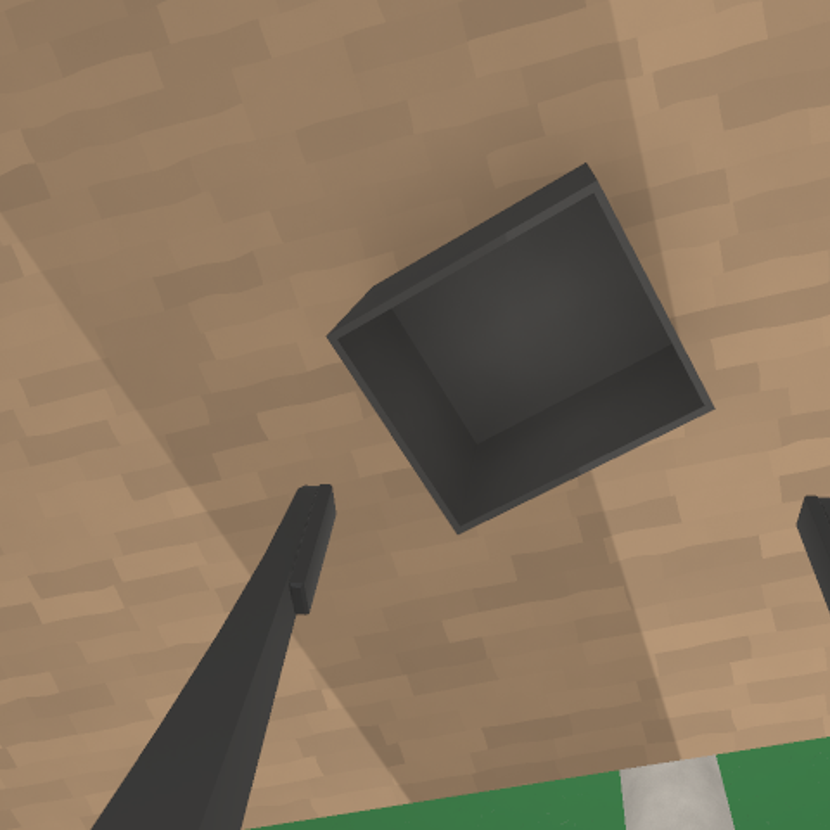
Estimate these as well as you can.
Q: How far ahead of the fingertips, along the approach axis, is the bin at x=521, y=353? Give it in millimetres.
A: 169
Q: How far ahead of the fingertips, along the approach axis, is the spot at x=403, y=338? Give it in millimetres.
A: 165
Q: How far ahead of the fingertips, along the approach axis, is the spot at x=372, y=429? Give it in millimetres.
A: 165
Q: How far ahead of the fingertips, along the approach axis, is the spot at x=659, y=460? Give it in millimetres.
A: 158
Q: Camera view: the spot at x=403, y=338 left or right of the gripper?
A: left
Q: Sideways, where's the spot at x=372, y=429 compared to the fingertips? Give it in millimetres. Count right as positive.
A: -69
